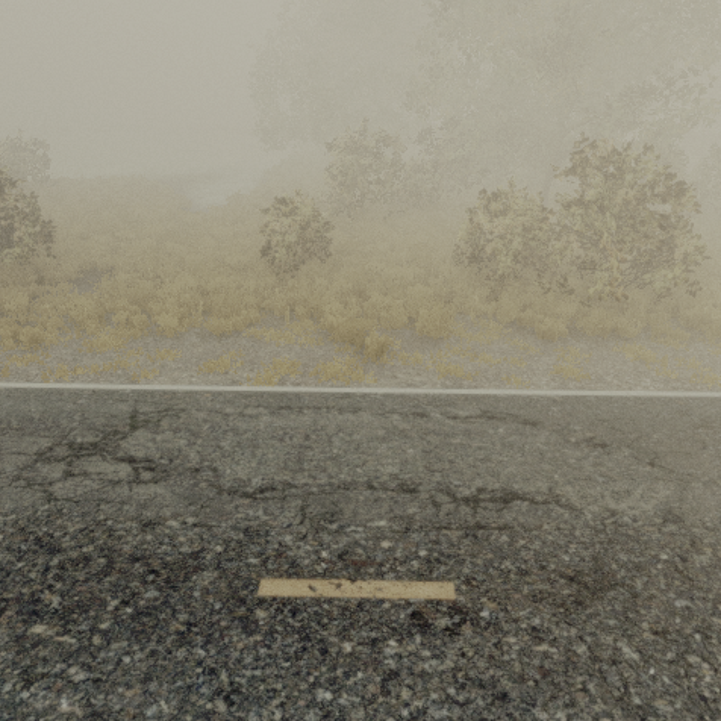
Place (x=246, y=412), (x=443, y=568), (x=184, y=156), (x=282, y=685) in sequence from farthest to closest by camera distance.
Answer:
(x=184, y=156) → (x=246, y=412) → (x=443, y=568) → (x=282, y=685)

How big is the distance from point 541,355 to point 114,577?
7.58 meters

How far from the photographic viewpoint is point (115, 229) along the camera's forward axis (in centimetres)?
1587

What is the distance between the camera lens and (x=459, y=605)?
4.22m

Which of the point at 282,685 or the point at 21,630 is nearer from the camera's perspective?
the point at 282,685

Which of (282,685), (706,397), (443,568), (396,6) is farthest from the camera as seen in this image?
(396,6)

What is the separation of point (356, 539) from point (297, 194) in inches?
415

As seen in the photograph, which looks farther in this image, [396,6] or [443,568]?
[396,6]

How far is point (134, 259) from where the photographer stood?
13.9 m

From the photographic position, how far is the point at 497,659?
3.81 meters

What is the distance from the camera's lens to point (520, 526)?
502cm

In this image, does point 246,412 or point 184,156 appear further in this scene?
point 184,156

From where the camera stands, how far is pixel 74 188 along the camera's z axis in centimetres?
2346

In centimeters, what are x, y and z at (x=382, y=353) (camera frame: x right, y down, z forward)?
(40, -12, 896)

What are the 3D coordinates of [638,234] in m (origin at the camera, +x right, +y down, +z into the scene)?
(5.92, -2.69, 10.35)

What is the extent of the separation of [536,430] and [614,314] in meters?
4.90

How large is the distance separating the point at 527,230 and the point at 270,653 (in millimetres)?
10437

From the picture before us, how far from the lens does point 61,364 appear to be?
26.7ft

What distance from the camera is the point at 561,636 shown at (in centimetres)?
398

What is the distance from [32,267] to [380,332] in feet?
31.6

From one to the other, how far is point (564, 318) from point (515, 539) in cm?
644
